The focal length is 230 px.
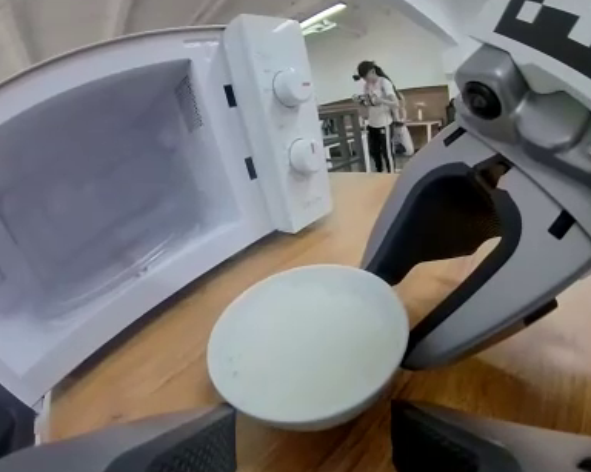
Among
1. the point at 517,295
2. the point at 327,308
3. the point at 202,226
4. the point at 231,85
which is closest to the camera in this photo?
the point at 517,295

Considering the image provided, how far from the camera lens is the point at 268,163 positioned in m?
0.261

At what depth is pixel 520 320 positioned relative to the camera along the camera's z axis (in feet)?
0.243

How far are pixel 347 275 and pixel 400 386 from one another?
7.4 cm

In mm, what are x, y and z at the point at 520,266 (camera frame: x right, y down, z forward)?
(101, 8, 78)

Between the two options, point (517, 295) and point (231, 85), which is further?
point (231, 85)

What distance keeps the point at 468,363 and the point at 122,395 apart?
0.257 metres

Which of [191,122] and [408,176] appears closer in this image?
[408,176]

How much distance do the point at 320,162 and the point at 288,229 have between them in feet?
0.296

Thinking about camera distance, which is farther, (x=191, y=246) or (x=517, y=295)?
(x=191, y=246)

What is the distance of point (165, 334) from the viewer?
195 mm

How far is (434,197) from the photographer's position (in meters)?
0.130

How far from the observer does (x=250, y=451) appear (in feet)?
0.292

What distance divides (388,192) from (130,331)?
435mm

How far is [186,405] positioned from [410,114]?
5.131 metres

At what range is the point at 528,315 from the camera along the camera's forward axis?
7.1 centimetres

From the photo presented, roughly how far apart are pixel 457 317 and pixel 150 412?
0.675 feet

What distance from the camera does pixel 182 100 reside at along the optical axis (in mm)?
247

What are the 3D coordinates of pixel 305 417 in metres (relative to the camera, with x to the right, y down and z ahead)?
(0.003, 0.064, 0.066)

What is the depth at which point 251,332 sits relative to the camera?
116 mm

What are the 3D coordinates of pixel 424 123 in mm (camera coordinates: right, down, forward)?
(2163, -2065, 3703)

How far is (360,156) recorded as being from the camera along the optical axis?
5.948 feet

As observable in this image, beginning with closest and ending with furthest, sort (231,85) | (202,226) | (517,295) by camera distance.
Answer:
(517,295) → (231,85) → (202,226)
